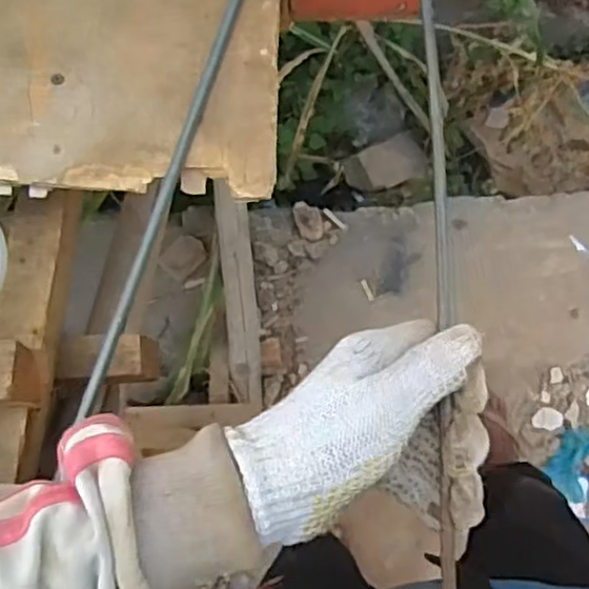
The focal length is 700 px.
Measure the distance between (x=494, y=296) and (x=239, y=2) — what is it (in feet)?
3.445

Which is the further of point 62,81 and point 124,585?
point 62,81

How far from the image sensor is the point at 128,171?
39.9 centimetres

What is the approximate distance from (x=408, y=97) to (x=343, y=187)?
0.312 m

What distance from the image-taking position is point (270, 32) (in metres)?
0.413

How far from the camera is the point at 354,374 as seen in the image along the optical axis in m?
0.343

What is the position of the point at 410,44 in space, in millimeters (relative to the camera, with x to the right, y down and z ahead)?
(304, -652, 1769)

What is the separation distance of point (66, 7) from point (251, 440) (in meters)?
0.285

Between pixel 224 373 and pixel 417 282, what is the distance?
412mm

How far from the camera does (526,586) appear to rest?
1.980ft

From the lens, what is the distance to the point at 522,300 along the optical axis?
136.6cm

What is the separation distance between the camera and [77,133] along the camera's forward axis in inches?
15.86

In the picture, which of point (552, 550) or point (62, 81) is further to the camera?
point (552, 550)

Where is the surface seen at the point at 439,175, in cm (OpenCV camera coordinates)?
(8.0, -6.7, 38.7)

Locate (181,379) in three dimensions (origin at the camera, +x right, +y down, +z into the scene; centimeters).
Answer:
(-20.0, 14.4, 126.2)

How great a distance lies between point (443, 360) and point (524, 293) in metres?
1.093

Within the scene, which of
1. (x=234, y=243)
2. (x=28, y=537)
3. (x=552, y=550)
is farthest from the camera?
(x=234, y=243)

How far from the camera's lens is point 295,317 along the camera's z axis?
1383 mm

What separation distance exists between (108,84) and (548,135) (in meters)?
1.685

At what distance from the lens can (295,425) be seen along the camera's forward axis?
1.094 feet

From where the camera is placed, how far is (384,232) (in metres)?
1.422

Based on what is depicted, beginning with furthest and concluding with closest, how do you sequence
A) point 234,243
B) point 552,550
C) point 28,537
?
point 234,243
point 552,550
point 28,537

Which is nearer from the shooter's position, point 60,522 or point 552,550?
point 60,522
